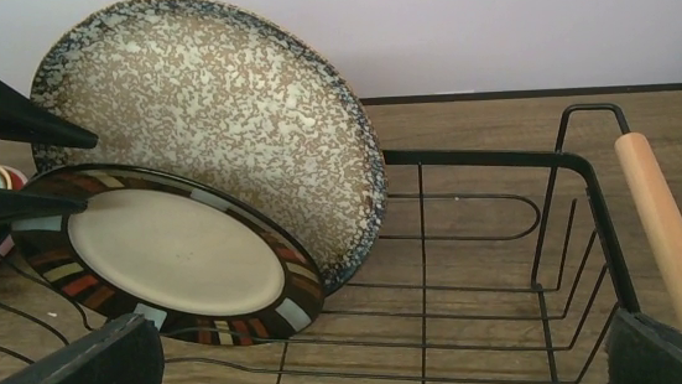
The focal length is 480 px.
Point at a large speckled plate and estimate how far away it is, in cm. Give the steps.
Location: (192, 88)
Endpoints: (49, 51), (385, 193)
Size in the image = √((385 − 49)² + (193 − 51)²) = 365 px
True size ≈ 24.8 cm
Distance = focal length × true size / size in the image = 480 × 24.8 / 365 = 32.6 cm
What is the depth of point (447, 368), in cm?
39.7
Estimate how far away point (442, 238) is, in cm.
44.2
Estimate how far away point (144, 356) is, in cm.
8.9
